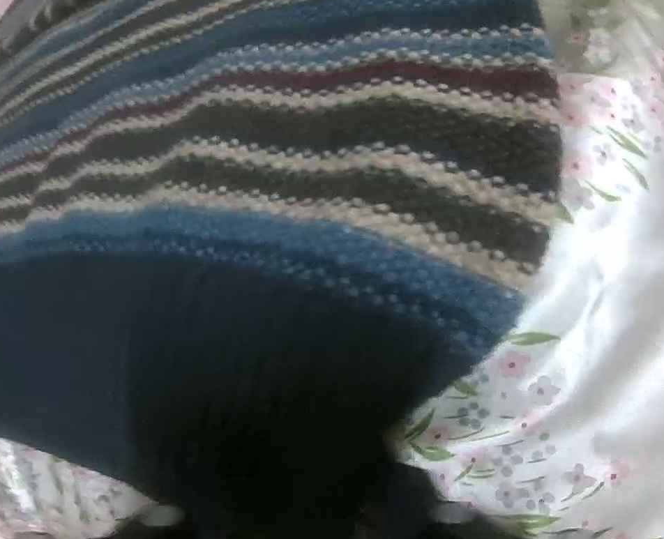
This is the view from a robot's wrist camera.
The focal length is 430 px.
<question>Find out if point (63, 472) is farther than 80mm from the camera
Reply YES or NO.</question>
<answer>YES</answer>
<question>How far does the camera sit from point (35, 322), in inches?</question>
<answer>It's 6.4in away.</answer>
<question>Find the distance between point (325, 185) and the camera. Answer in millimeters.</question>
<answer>I'd estimate 122mm.</answer>
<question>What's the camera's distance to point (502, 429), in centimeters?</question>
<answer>Maybe 9.9cm.</answer>
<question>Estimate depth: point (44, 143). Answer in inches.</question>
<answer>The depth is 8.1in.</answer>
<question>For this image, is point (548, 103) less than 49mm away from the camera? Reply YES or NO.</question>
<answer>NO</answer>
